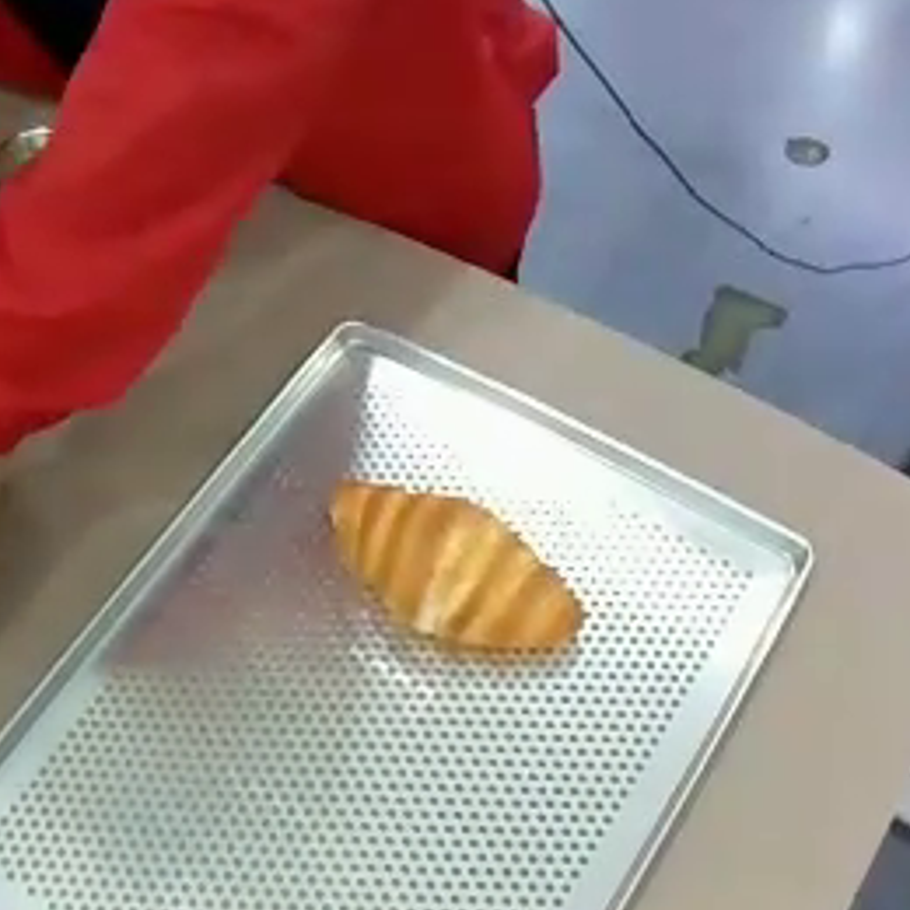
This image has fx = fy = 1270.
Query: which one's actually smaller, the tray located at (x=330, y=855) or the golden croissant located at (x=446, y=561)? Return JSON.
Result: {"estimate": "golden croissant"}
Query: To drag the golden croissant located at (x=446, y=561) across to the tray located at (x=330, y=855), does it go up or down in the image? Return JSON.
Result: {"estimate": "down"}
